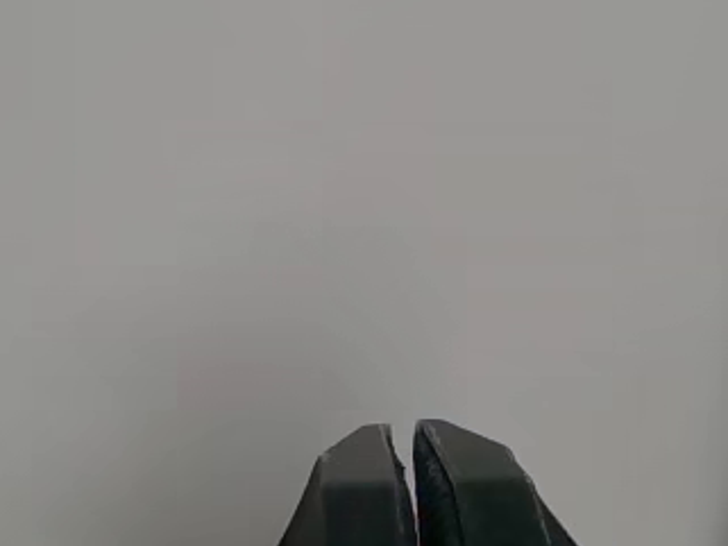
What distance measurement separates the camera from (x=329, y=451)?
0.084 meters

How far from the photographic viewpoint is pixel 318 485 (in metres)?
0.077

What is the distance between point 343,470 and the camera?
0.080 metres

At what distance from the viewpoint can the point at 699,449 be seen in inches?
5.50
